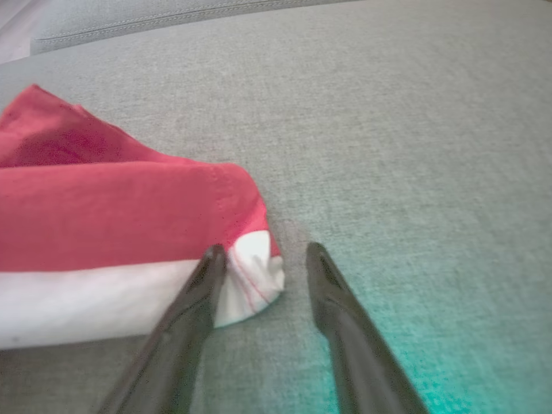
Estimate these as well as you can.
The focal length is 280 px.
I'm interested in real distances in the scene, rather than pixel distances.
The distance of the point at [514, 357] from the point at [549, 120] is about 5 inches.
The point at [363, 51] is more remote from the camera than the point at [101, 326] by 4 inches.
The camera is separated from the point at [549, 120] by 6 inches.
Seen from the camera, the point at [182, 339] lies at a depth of 3 inches.
